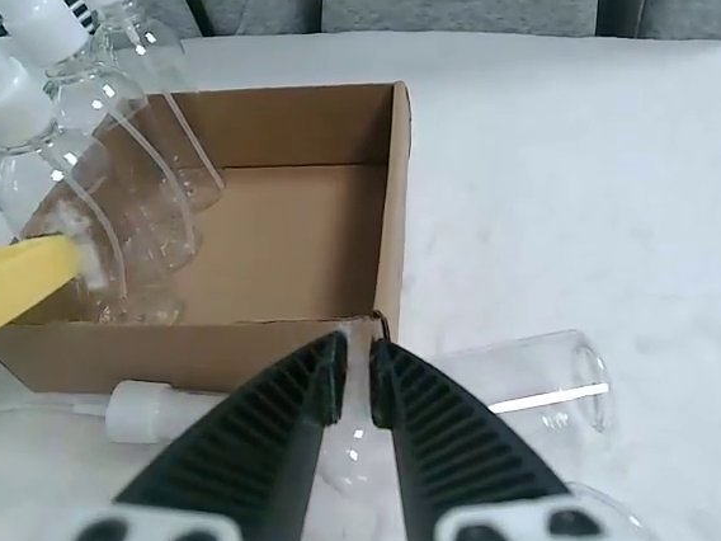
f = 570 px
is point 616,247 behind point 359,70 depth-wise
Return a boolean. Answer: false
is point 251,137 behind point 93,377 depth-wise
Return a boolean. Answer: true
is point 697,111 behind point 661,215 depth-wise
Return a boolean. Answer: true
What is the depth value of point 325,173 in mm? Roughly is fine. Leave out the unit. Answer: 343
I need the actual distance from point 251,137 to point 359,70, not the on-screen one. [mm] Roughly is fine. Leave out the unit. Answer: 141
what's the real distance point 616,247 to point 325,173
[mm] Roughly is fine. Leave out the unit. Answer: 168
